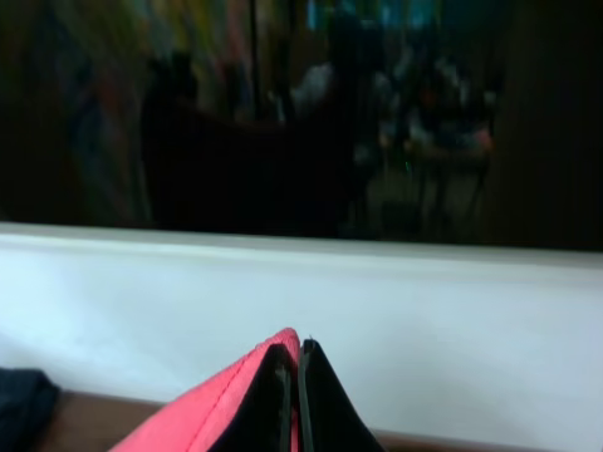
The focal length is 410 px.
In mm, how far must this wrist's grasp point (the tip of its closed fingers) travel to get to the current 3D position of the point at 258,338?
659

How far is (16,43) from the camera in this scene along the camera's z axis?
61.3 cm

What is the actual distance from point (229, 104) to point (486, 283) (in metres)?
0.467

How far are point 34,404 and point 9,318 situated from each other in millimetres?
180

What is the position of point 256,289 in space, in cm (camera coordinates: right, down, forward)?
(-7.5, 10.7, 68.4)

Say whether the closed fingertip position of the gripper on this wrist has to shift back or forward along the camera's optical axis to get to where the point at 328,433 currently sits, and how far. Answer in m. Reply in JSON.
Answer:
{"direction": "back", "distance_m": 0.038}

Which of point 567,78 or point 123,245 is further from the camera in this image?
point 123,245

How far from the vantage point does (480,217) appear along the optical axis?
61.8cm

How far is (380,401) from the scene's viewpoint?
29.32 inches

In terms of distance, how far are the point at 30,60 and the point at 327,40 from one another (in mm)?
465

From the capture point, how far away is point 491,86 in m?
0.541

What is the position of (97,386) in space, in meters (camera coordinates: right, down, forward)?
(-0.435, 0.341, 0.853)

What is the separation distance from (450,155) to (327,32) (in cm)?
24.2

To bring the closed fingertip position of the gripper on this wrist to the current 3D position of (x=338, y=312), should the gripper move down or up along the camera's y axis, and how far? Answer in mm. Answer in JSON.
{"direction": "down", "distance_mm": 108}

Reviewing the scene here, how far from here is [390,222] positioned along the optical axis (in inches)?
25.36

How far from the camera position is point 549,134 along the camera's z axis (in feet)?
1.820

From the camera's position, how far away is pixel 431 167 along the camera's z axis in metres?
0.598

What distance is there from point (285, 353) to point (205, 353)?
0.734 m

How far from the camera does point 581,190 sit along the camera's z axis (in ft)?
1.895

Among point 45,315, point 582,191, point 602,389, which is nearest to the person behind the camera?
point 582,191

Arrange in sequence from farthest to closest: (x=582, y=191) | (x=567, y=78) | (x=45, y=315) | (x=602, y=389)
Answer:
1. (x=45, y=315)
2. (x=602, y=389)
3. (x=582, y=191)
4. (x=567, y=78)

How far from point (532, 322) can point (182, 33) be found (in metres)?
0.672

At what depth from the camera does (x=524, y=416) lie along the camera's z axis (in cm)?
70.7

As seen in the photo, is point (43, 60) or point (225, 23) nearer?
point (225, 23)

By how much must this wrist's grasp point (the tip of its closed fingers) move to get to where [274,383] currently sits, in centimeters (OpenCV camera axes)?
(-0.2, -0.7, -2.3)

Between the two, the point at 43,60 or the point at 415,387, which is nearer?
the point at 43,60

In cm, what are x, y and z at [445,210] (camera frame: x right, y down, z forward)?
(21.7, -2.4, 62.2)
